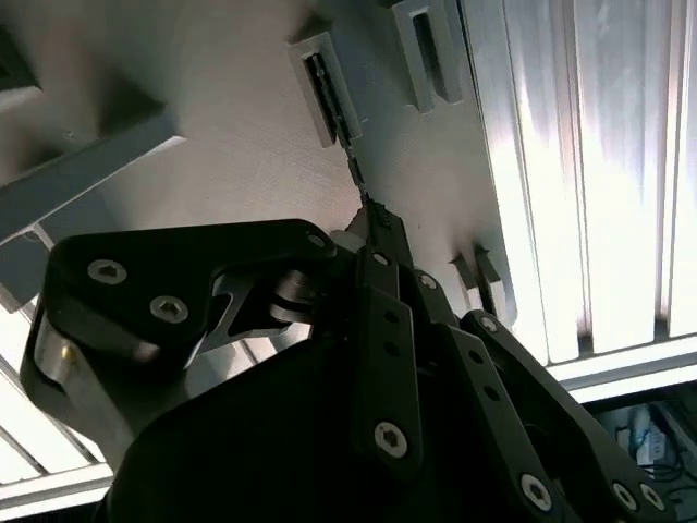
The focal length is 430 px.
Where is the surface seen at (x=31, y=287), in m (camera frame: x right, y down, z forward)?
(-0.132, 0.012, 0.177)

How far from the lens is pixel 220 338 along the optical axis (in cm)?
10.0

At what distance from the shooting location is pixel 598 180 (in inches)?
7.28

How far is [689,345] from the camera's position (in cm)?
23.1

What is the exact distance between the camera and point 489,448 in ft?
0.236

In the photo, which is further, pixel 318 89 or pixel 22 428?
pixel 22 428

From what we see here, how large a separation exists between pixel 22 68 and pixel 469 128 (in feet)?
0.565

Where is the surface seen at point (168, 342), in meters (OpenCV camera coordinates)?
(-0.029, 0.014, 0.071)

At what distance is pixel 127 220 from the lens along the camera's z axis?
19.2 centimetres

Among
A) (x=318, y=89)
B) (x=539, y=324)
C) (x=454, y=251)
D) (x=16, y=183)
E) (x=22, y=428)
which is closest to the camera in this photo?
(x=16, y=183)

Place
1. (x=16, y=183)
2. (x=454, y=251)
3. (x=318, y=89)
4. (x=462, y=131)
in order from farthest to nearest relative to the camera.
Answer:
(x=454, y=251)
(x=462, y=131)
(x=318, y=89)
(x=16, y=183)

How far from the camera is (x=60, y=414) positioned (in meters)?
0.087

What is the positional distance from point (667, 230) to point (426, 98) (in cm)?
13.9

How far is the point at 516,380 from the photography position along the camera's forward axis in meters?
0.107

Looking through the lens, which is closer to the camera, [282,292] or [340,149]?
[282,292]

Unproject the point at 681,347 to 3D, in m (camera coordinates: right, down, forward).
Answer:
(0.181, 0.048, 0.231)

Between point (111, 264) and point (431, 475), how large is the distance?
67mm

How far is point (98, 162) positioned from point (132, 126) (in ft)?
0.101

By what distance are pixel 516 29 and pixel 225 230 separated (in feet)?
0.428

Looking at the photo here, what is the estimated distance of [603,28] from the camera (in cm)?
15.6

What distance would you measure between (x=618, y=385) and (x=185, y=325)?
258mm

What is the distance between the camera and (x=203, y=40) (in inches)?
6.19

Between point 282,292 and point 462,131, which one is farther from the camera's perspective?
point 462,131
